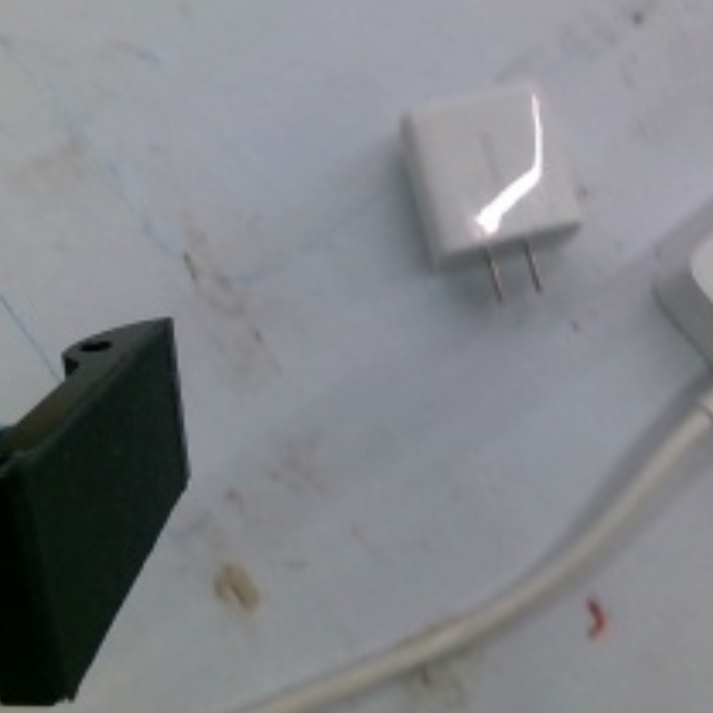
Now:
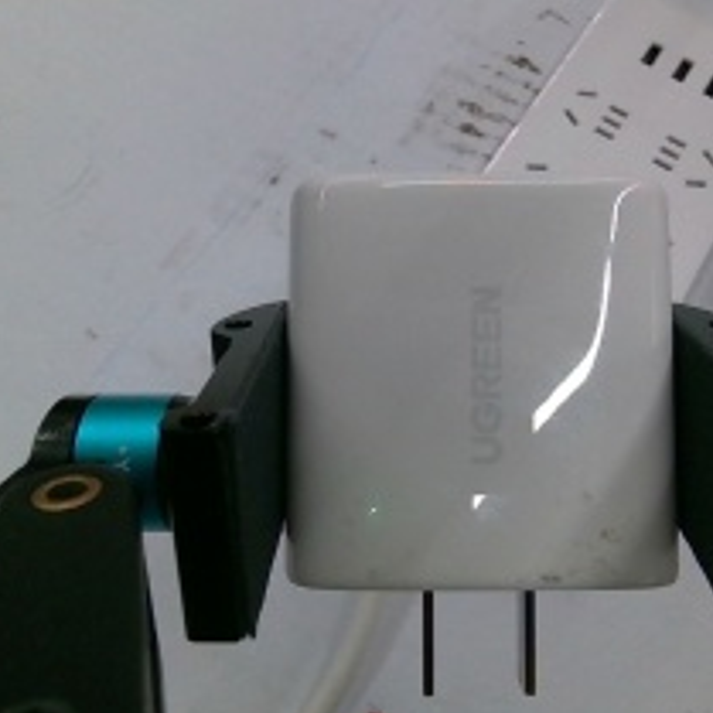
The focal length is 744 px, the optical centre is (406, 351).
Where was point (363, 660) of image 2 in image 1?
[598, 550]
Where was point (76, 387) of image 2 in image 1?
[380, 184]
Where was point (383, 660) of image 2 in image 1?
[617, 557]
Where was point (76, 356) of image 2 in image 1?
[386, 151]
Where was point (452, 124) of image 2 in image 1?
out of view
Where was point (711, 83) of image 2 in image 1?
out of view
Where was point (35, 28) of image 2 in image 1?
out of view
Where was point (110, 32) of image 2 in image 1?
out of view
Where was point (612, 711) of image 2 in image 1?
out of view
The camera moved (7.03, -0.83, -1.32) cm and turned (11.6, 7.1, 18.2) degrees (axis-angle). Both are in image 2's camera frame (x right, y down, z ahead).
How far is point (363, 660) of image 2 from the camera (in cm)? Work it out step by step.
Same point in image 1: (598, 550)
Lens distortion: small
With the camera's turn undone = (598, 550) rotated by (-11.6, -7.1, -18.2) degrees = (592, 651)
Parallax in x = 592 − 363 = 229 px
Pixels from centre = 592 − 406 = 186 px
Depth = (focal length × move right − pixels from centre × move ahead) / parallax = (744 × 7.03 − 186 × (-1.32)) / 229 = (5230.32 − (-245.52)) / 229 = 5475.84 / 229 = 23.9 cm
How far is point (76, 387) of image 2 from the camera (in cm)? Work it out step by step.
Same point in image 1: (380, 184)
Lens distortion: small
With the camera's turn undone = (380, 184) rotated by (-11.6, -7.1, -18.2) degrees = (263, 364)
Parallax in x = 263 − 76 = 187 px
Pixels from centre = 263 − 406 = -143 px
Depth = (focal length × move right − pixels from centre × move ahead) / parallax = (744 × 7.03 − (-143) × (-1.32)) / 187 = (5230.32 − 188.76) / 187 = 5041.56 / 187 = 27.0 cm
